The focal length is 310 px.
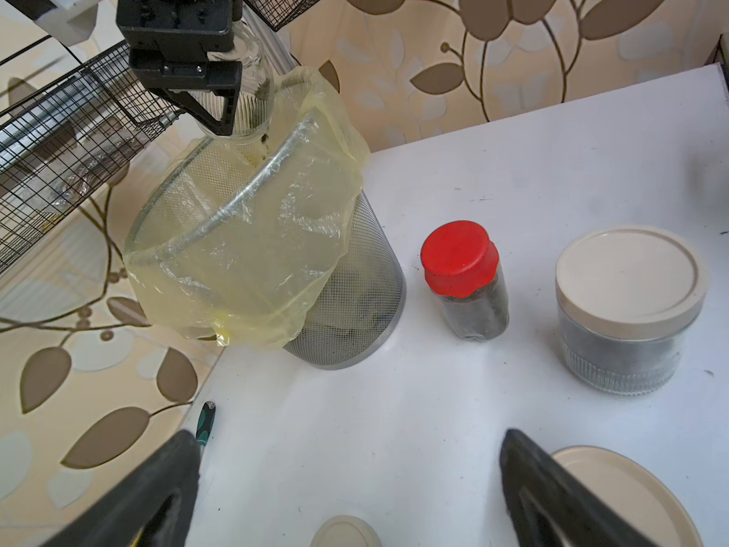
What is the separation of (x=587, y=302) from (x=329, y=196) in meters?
0.204

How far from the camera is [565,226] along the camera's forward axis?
399mm

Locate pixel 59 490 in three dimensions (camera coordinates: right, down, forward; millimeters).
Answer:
(-451, 300, 429)

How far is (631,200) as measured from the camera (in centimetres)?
37.9

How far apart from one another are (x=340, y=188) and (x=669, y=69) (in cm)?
59.9

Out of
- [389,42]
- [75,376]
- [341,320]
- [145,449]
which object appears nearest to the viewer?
[341,320]

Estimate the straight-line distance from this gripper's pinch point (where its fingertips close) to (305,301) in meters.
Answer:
0.198

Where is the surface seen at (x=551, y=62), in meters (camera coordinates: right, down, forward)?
(0.326, -0.346, 0.551)

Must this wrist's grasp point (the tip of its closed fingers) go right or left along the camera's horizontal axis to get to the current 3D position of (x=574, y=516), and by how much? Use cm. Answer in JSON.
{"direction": "right", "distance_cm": 4.9}

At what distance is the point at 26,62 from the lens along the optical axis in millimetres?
393

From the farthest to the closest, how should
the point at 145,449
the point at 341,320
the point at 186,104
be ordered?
the point at 145,449
the point at 341,320
the point at 186,104

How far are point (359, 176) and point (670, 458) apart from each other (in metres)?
0.325

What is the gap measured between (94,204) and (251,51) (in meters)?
0.407

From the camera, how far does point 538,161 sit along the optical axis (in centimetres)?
48.3

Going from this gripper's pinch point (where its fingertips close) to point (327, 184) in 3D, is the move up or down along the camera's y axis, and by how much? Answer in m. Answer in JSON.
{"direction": "up", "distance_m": 0.121}

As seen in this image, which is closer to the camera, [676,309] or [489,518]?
[676,309]

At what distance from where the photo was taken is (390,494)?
0.318 metres

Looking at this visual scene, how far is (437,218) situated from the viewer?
0.517m

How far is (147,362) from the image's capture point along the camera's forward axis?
0.515 metres

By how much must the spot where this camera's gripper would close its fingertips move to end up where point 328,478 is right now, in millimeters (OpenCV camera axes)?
(-38, 174, 261)

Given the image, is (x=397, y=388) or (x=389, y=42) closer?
(x=397, y=388)

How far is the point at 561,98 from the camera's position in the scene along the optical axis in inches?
23.10

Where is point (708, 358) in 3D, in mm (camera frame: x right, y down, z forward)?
(285, 66, 268)

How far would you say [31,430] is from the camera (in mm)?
404

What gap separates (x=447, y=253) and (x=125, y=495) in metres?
0.269

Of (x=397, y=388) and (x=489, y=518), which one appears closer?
(x=489, y=518)
